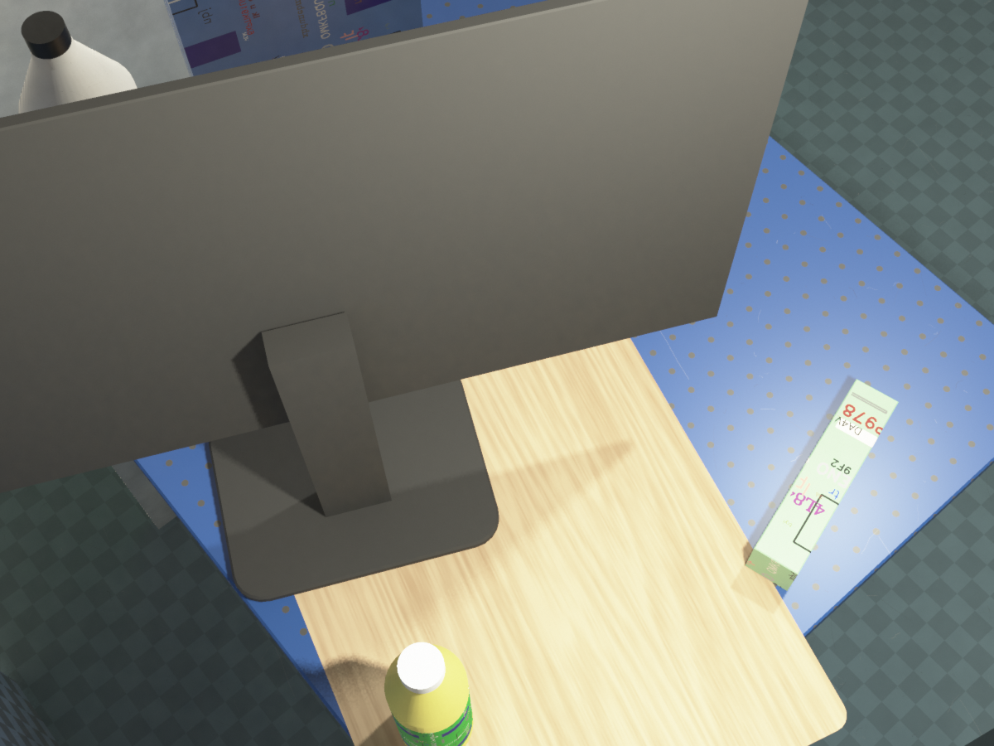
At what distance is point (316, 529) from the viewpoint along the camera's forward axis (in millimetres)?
1028

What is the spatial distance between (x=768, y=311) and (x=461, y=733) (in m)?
0.465

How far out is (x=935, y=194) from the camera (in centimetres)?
223.2

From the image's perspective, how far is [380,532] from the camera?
1026mm

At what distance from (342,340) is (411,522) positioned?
0.272 meters

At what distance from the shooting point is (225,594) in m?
1.919

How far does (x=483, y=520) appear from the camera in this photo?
102.9 cm

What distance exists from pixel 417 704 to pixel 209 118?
41.0 centimetres

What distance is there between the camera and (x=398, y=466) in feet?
3.451

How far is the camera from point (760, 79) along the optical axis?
0.711 m

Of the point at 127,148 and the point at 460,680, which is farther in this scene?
the point at 460,680

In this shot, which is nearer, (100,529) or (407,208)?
(407,208)

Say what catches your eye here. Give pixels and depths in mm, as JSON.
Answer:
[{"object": "bottle", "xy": [429, 696], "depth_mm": 822}, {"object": "monitor", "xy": [378, 239], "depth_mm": 749}]

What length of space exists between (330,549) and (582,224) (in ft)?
1.234

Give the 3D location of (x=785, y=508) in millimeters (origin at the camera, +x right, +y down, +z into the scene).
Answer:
(227, 106, 995)

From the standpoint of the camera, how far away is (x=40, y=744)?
1697mm

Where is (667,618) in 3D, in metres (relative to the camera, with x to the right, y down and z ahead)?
(0.135, 0.194, 1.001)
